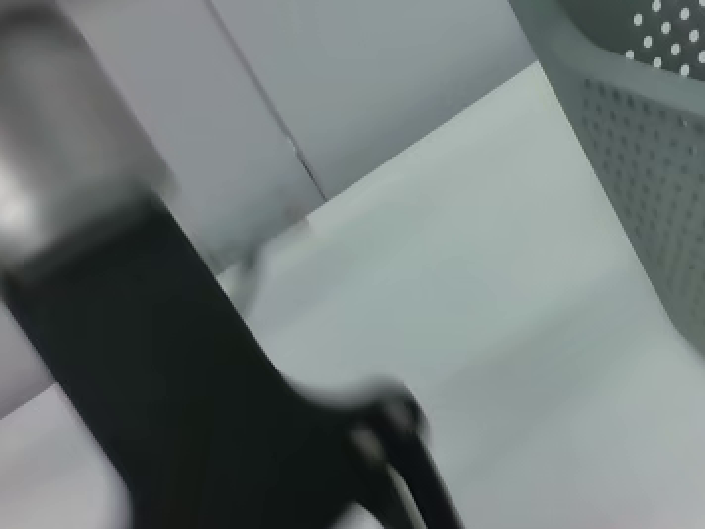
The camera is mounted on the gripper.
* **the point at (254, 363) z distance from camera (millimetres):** 303
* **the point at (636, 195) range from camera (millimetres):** 418
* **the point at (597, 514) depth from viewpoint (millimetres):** 439
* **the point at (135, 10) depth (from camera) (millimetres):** 755
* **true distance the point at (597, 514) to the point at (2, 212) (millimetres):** 252
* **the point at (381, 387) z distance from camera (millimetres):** 582
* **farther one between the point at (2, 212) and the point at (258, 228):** point at (258, 228)
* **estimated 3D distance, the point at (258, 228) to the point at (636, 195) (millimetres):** 438
